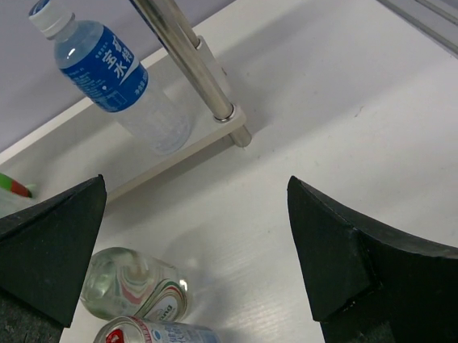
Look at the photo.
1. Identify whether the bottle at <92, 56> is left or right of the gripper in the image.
Left!
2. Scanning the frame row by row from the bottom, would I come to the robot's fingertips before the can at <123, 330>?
No.
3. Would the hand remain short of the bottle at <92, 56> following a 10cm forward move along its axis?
yes
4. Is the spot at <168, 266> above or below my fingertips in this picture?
The spot at <168, 266> appears below the fingertips in the picture.
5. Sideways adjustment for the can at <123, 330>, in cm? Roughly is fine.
Just about 6cm left.
